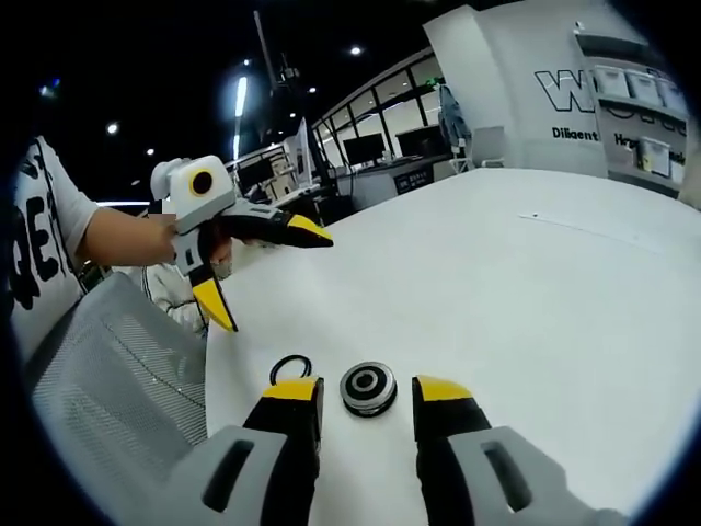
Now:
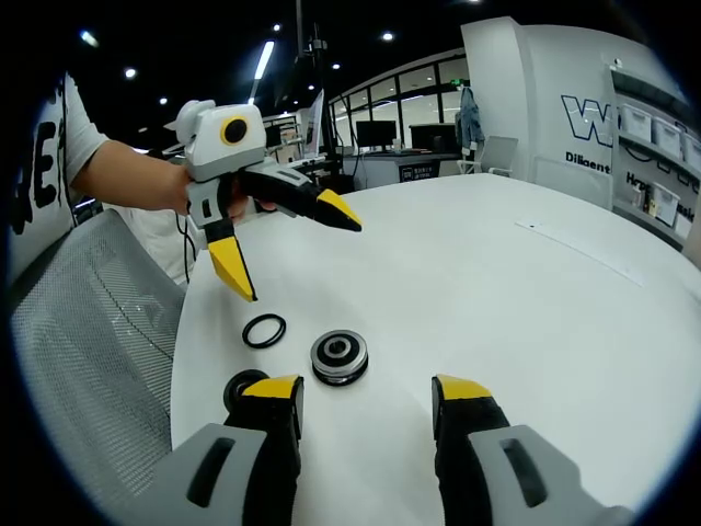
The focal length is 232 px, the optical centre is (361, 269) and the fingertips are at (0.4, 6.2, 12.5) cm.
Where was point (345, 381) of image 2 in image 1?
[376, 411]
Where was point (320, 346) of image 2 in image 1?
[348, 381]
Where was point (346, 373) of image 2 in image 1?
[376, 404]
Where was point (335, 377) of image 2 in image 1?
[366, 409]
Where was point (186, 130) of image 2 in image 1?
[161, 191]
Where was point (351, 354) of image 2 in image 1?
[379, 385]
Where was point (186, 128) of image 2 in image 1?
[161, 189]
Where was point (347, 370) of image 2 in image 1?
[377, 402]
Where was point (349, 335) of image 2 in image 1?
[375, 367]
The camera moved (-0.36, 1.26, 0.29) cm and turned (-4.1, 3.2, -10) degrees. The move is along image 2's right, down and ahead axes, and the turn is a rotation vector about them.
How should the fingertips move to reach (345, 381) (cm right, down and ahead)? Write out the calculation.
Same point in image 1: (376, 411)
Lens distortion: too large to triangulate
Depth by eye: about 15.0 cm
Right of the camera: about -1.1 cm
Down from the camera: about 7.9 cm
From the fingertips = (right, down, depth) - fingertips = (-1.1, 7.9, 15.0) - (0.4, 6.2, 12.5) = (-1.5, 1.7, 2.5) cm
Would closing now pinch that exact spot? no
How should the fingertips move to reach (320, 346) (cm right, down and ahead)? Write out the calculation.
Same point in image 1: (348, 381)
Lens distortion: too large to triangulate
Depth by eye: about 16.7 cm
Right of the camera: about -3.1 cm
Down from the camera: about 5.9 cm
From the fingertips = (right, down, depth) - fingertips = (-3.1, 5.9, 16.7) - (0.4, 6.2, 12.5) = (-3.5, -0.3, 4.2) cm
Would closing now pinch that exact spot? no
